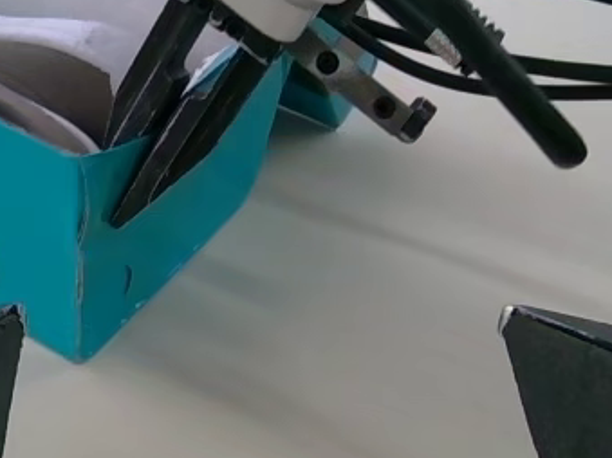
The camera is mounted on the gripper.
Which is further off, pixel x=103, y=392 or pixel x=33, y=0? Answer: pixel x=33, y=0
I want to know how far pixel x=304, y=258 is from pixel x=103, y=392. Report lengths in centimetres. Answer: 11.7
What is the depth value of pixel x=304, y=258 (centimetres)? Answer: 32.2
